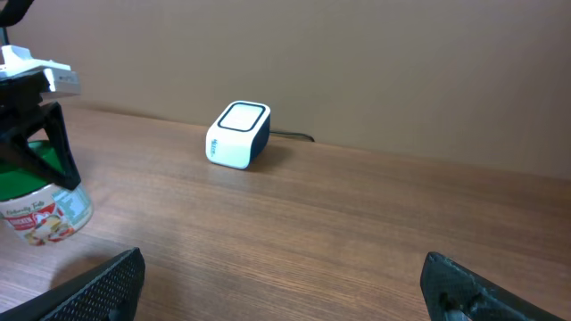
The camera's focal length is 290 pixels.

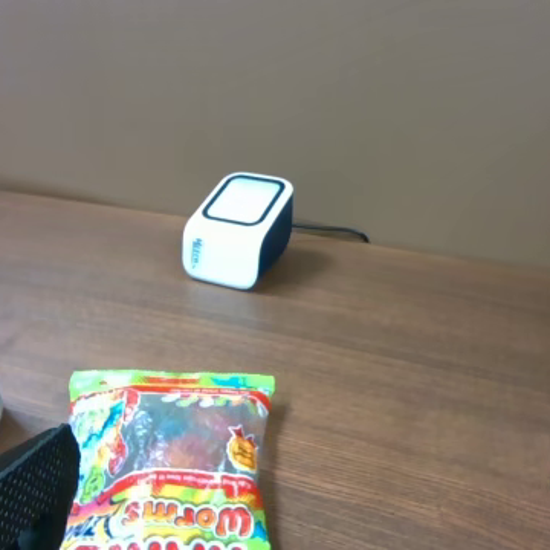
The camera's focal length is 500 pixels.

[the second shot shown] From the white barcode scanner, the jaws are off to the right as seen in the photo.
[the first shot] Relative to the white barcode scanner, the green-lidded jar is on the left in the image.
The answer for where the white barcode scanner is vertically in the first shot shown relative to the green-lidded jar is up.
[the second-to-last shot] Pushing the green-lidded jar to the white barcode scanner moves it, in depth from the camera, farther
